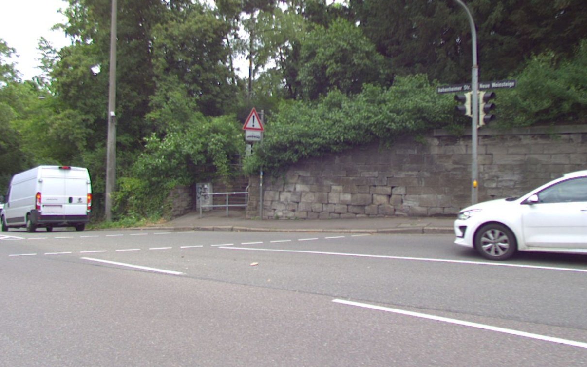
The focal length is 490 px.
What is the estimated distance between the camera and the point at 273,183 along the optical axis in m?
16.2

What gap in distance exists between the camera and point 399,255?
930 cm

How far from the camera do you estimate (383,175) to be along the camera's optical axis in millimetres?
14379

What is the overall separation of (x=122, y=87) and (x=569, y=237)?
2073cm

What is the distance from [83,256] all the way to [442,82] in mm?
12009

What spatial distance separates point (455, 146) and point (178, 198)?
10781mm

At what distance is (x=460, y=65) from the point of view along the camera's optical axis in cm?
1646

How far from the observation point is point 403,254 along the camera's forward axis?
9394 millimetres

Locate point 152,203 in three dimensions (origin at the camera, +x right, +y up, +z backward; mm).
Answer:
(-5712, -787, -19603)

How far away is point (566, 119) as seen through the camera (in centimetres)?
1312

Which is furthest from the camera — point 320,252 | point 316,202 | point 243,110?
point 243,110

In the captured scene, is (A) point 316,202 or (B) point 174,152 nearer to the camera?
(A) point 316,202

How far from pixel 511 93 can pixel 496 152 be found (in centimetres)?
164

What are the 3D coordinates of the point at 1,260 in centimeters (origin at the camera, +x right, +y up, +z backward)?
(-602, -154, -998)

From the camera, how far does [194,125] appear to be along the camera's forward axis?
67.2 ft

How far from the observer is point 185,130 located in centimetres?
2028

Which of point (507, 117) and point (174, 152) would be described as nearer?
point (507, 117)

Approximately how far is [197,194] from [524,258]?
573 inches

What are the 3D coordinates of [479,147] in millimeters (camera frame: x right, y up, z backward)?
(4871, 928, -12803)

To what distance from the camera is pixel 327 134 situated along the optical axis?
1475cm

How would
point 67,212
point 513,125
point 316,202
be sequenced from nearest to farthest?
point 513,125 → point 316,202 → point 67,212

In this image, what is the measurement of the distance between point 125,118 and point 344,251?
17250 millimetres

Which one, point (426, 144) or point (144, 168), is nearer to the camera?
point (426, 144)
